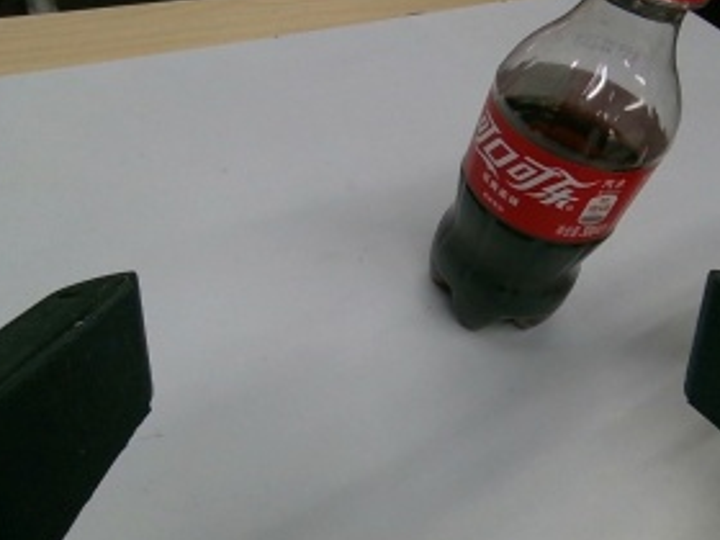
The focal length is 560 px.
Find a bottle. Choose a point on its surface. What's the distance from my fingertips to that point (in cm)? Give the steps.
Where the fingertips would meet: pixel (430, 295), depth ≈ 11.2 cm
Bottle: pixel (579, 119), depth ≈ 16.7 cm
Forward = object depth - fingertip depth = 16.7 - 11.2 = 5.5 cm
Right of the fingertips ≈ 5.0 cm
Down from the fingertips ≈ -5.2 cm
Straight-line distance = sqrt(forward^2 + right^2 + down^2) = sqrt(5.5^2 + 5.0^2 + (-5.2)^2) = 9.1 cm
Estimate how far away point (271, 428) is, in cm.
20.5
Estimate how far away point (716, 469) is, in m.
0.225
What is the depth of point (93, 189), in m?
0.261
